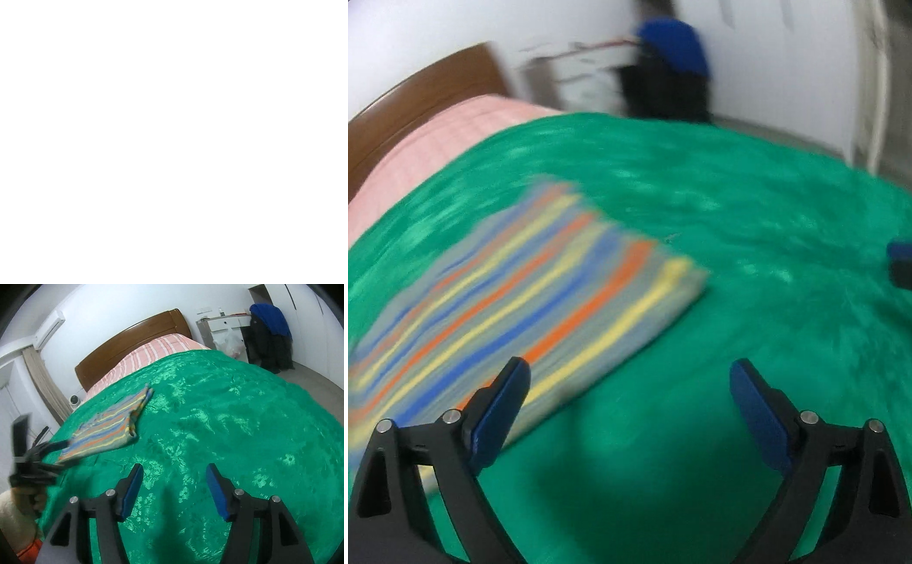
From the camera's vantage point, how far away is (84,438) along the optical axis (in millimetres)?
364

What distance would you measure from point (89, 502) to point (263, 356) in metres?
1.874

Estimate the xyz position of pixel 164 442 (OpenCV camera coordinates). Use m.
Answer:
(-0.015, 0.020, 0.230)

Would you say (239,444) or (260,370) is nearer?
(239,444)

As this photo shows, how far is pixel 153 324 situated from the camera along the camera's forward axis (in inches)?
52.24

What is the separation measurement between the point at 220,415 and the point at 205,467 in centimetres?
10.0

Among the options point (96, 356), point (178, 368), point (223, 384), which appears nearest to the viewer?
point (223, 384)

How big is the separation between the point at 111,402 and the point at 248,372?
0.587 metres

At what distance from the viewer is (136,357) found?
51.10 inches

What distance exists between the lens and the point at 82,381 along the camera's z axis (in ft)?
5.404

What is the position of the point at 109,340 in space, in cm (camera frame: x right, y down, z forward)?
(-90.8, -127.1, 138.4)

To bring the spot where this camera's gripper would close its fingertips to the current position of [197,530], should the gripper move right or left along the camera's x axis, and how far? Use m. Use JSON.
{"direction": "right", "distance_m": 0.023}

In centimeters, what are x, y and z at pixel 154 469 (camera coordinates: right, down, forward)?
(-2.9, 6.0, 19.1)

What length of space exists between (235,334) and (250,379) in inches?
56.81

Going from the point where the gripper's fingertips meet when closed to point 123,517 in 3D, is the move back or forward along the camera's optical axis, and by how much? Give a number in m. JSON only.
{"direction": "back", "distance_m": 0.070}

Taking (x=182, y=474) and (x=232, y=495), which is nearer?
(x=232, y=495)

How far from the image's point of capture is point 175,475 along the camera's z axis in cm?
17.1

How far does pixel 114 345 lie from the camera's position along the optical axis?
142.8 cm

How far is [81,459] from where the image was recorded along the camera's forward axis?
0.291m

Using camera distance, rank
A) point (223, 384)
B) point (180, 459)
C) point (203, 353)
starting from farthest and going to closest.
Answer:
point (203, 353), point (223, 384), point (180, 459)

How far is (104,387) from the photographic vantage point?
1315 mm

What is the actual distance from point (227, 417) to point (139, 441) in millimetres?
174

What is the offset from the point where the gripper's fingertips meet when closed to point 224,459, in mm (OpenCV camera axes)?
(64, 1, 28)

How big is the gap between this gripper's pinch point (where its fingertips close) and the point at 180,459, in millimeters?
60

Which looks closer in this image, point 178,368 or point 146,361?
point 178,368

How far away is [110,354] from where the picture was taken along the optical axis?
1.487 meters

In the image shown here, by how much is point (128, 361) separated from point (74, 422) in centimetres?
98.4
